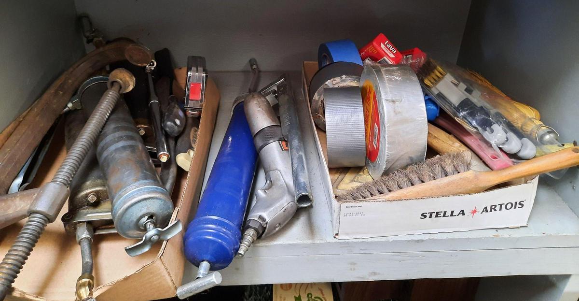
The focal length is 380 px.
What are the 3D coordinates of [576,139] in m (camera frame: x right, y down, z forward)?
(0.39, -0.02, 0.52)

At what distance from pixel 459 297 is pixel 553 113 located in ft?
1.46

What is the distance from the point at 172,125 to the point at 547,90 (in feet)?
1.89

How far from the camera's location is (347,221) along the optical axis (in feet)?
1.50

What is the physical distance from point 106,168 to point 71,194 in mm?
58

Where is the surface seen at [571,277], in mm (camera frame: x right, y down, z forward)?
(392, 177, 531)

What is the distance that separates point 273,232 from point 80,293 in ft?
0.71

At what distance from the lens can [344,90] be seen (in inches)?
22.2

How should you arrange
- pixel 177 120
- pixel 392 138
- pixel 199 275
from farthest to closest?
pixel 177 120, pixel 392 138, pixel 199 275

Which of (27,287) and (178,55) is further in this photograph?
(178,55)

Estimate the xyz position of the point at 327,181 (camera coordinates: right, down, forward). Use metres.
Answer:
(0.05, 0.04, 0.49)

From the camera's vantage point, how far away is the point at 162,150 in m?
0.56

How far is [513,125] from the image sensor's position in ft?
1.85

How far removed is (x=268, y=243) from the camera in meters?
0.47

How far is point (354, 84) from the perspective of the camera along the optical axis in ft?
2.04

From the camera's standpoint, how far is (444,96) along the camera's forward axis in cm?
64

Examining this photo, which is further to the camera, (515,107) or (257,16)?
(257,16)

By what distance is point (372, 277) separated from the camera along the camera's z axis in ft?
1.67

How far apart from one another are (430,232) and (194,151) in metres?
0.33

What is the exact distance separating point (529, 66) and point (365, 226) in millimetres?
400

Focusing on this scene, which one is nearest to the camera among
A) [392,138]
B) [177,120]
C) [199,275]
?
[199,275]

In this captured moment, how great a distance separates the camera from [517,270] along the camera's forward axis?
1.69 ft
